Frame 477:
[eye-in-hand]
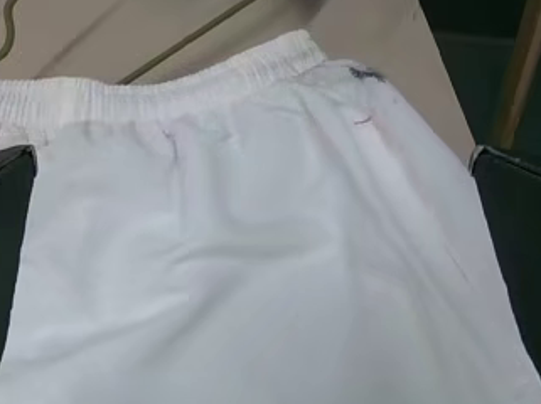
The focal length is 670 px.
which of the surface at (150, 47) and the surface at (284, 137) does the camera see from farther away The surface at (150, 47) is the more distant one.
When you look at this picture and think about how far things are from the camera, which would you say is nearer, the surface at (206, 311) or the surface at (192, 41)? The surface at (206, 311), I think.
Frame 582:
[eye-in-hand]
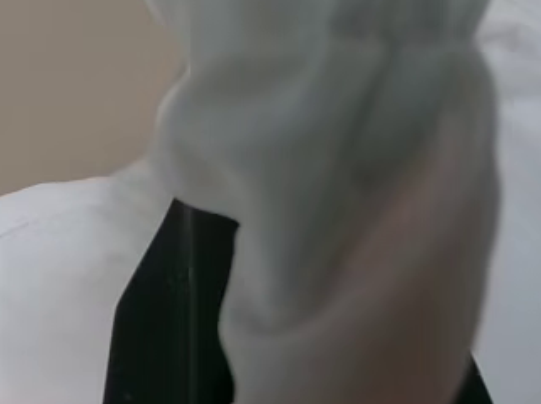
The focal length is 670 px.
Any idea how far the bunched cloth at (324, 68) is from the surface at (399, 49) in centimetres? Best guess: 1.0 cm.
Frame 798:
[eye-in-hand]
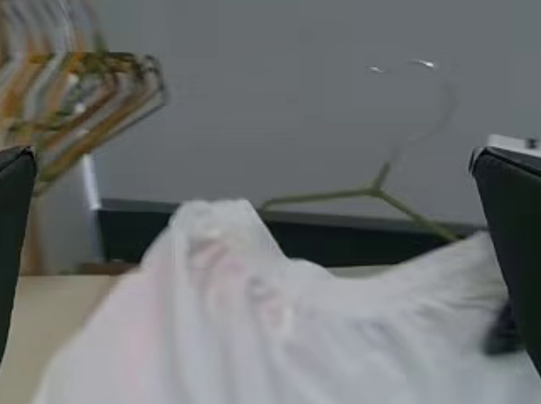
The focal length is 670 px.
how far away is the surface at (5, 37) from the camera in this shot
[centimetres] I'd estimate 61.8 cm.
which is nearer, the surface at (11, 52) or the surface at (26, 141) It's the surface at (26, 141).
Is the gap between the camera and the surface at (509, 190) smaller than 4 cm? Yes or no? no
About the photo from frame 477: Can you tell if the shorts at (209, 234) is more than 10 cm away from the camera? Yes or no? yes
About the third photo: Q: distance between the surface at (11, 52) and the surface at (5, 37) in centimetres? I get 1.6 cm.
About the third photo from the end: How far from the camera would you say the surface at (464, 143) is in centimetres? It's roughly 33.4 cm from the lens.
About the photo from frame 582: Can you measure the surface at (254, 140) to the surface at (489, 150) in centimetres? Close to 3.0 cm.
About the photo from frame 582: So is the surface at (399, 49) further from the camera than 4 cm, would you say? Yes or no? yes
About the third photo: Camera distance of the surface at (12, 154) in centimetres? 9.2 cm.
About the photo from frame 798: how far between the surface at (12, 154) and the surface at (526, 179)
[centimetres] Straight line: 7.2 cm.
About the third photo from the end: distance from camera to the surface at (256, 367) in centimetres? About 25.8 cm from the camera.
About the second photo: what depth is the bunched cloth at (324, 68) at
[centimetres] 7.8 cm from the camera.
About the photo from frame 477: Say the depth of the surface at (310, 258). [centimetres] Its depth is about 28.5 cm.
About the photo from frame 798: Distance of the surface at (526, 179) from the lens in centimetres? I'd say 9.6 cm.
